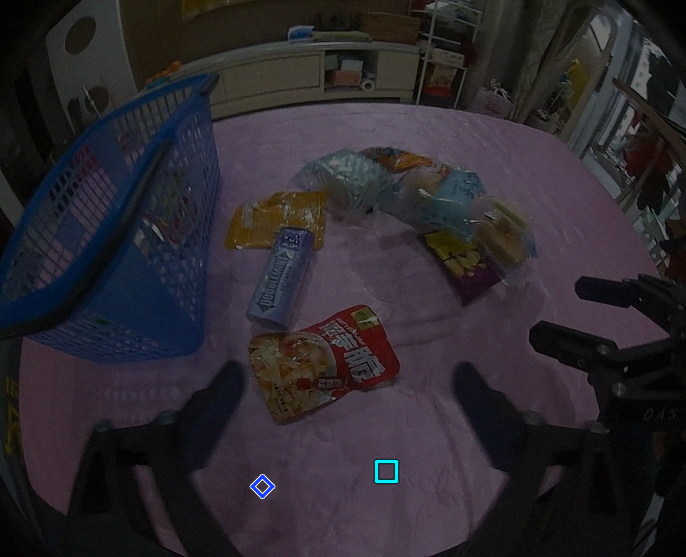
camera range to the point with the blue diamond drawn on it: 11.8 cm
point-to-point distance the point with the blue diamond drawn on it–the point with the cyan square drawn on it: 7.5 cm
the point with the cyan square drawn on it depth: 12.7 cm
